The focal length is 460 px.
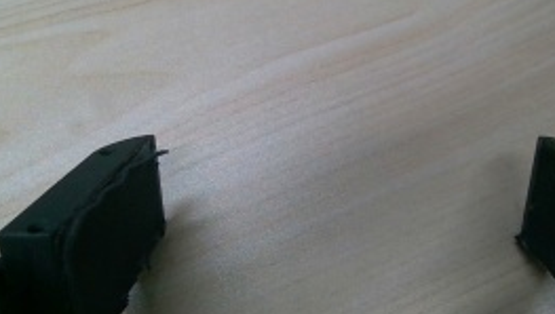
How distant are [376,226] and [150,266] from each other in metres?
0.05

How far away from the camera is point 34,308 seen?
0.208ft

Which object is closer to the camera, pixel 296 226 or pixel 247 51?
pixel 296 226

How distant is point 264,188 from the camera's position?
108 mm

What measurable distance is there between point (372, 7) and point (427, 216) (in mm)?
64

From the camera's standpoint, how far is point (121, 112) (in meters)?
0.12

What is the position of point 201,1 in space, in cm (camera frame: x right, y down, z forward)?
(-2.2, -4.6, 13.6)

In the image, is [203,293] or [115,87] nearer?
[203,293]

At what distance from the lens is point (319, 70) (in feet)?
0.40

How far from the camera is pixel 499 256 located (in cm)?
9.8

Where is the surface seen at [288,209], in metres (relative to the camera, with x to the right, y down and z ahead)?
(0.003, 0.012, 0.105)

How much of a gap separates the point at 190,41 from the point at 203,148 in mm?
35

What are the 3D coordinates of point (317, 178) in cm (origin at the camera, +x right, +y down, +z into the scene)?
(1.0, 0.5, 10.9)

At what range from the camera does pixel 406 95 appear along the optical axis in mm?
117

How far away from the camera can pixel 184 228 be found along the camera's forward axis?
10.5 cm

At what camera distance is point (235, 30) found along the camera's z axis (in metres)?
0.13

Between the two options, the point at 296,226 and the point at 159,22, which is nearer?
the point at 296,226

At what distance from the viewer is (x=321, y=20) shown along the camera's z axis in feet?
0.43

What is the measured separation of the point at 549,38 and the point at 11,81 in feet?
0.49

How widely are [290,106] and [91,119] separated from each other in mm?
51
